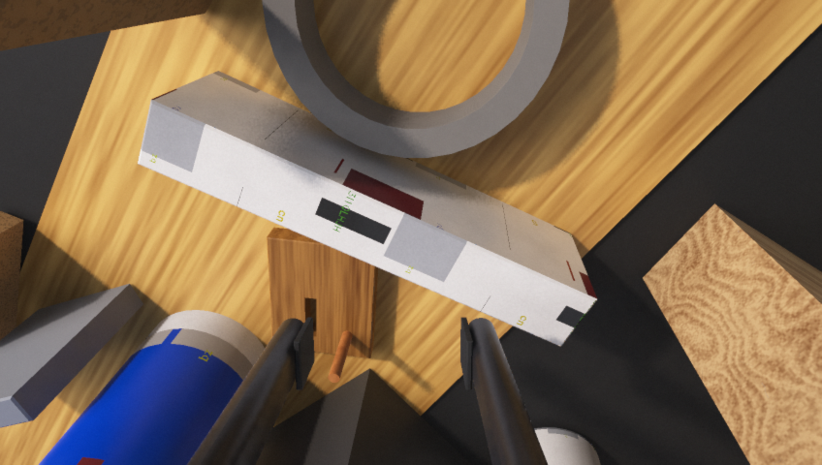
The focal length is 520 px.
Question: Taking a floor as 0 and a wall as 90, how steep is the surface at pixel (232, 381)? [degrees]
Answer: 90°.

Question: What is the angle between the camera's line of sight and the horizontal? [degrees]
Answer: 63°.

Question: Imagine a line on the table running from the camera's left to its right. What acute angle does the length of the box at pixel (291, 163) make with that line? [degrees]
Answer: 24°.

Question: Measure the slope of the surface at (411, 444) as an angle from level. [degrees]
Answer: 90°.

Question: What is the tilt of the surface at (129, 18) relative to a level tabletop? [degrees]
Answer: 90°.

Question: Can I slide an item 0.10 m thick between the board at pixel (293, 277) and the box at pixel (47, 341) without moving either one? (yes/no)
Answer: No.

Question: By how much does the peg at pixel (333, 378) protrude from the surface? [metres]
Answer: 0.03 m.

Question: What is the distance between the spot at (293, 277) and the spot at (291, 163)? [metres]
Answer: 0.08 m.

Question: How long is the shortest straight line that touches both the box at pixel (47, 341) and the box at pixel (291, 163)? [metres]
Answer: 0.10 m.

